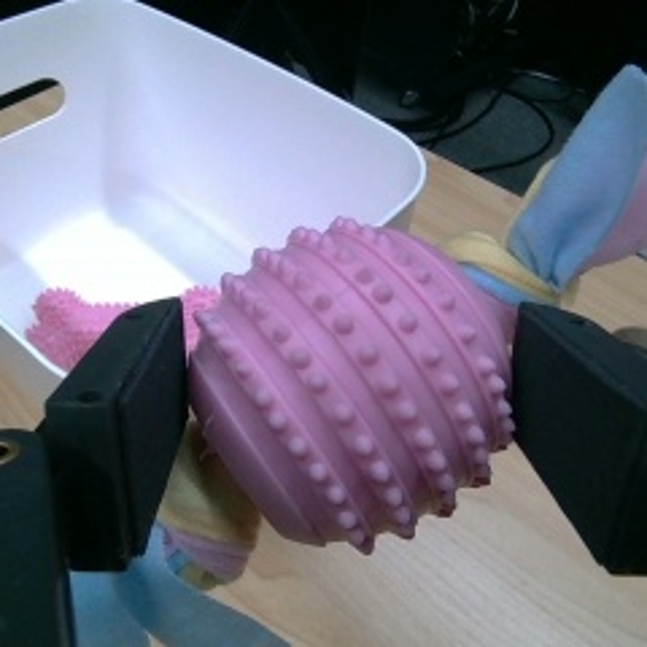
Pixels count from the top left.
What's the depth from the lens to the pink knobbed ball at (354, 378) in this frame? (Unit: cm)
approx. 8.4 cm

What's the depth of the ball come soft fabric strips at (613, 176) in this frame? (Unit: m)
approx. 0.092 m

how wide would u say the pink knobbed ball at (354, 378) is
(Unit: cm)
approx. 4.7 cm

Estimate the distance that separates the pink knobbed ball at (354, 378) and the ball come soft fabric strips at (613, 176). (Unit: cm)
approx. 5.2 cm

